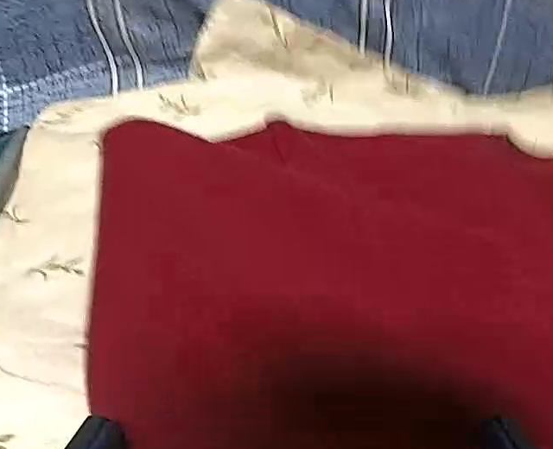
Where in the image can you see a cream leaf-print cloth?
Answer: (x=0, y=354)
